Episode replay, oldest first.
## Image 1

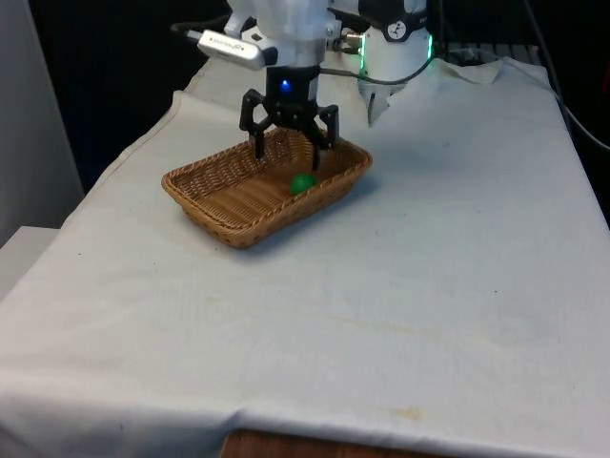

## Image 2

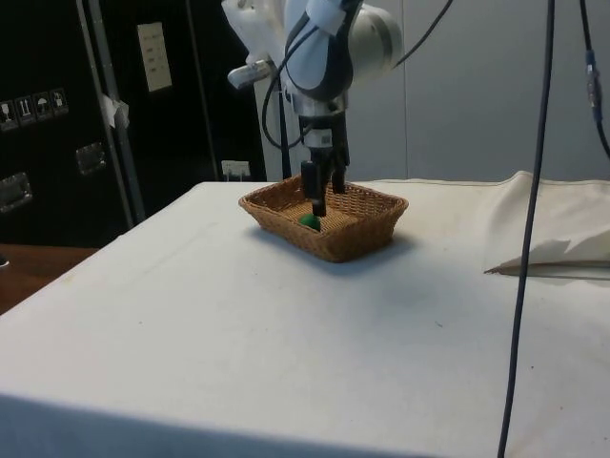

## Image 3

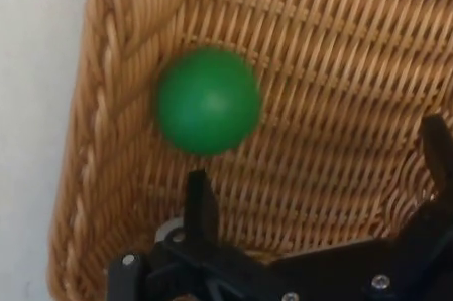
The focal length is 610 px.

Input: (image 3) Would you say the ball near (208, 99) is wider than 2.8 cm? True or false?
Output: true
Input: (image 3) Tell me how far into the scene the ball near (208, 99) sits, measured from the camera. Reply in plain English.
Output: The estimated depth of the ball near (208, 99) from the camera is 24.9 cm.
